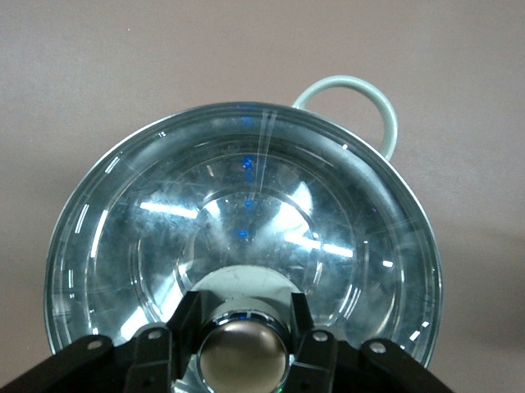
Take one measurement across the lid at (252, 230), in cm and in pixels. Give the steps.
Actual size ~ 21.7 cm
Edges: (56, 223), (433, 237)
Size in pixels = sqrt((433 - 56)**2 + (237 - 223)**2) = 377 px
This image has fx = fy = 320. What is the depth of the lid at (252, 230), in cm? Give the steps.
Distance from the camera = focal length * actual size / size in pixels = 320 * 21.7 / 377 = 18.4 cm
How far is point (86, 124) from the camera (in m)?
0.310
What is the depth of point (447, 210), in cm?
33.2
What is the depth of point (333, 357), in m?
0.103
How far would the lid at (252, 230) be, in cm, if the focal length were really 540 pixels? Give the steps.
Distance from the camera = focal length * actual size / size in pixels = 540 * 21.7 / 377 = 31.1 cm
